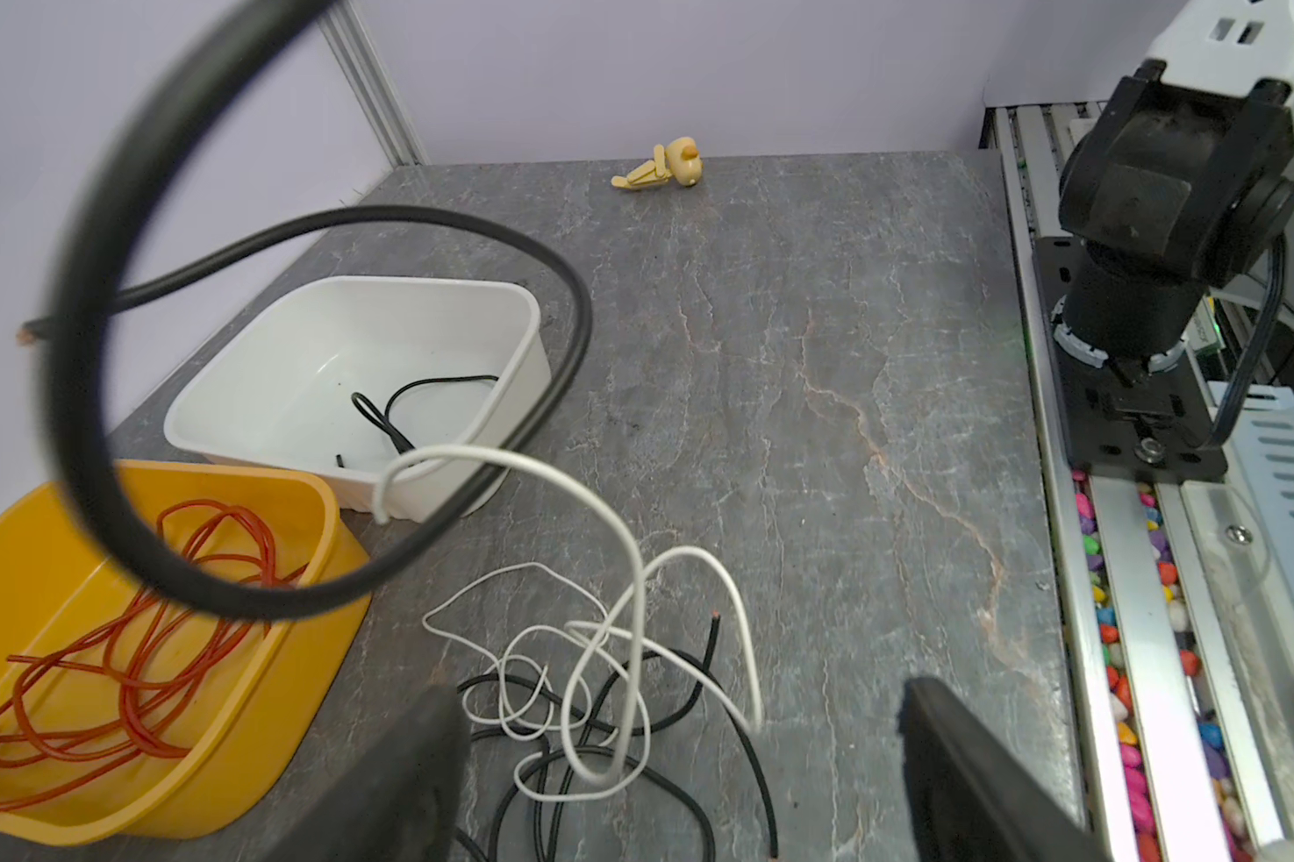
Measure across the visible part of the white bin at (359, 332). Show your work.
Physical size ≈ 25.2 cm
Edges: (184, 388), (538, 398)
Size in pixels = √((538 - 184)² + (398 - 388)²) = 354 px
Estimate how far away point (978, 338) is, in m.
0.399
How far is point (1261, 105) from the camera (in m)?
0.246
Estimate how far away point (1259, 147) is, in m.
0.247
